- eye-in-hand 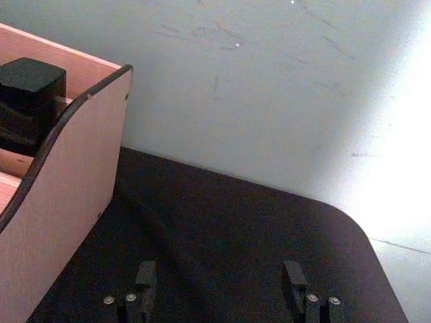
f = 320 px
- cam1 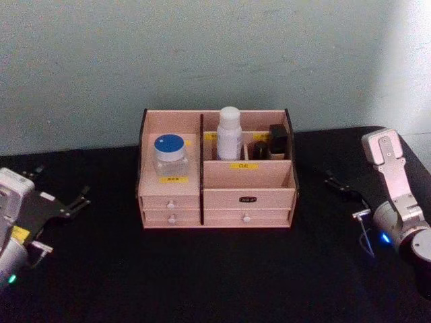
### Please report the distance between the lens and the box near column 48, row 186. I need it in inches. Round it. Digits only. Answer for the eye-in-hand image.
6

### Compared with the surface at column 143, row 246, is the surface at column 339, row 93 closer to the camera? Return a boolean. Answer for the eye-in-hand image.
false

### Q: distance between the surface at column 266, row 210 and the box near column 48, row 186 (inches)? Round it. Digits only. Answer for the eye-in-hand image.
10

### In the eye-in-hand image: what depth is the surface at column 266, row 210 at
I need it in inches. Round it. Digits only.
15

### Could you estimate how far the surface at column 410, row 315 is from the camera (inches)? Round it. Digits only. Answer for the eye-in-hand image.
22

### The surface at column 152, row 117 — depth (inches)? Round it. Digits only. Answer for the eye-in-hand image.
15

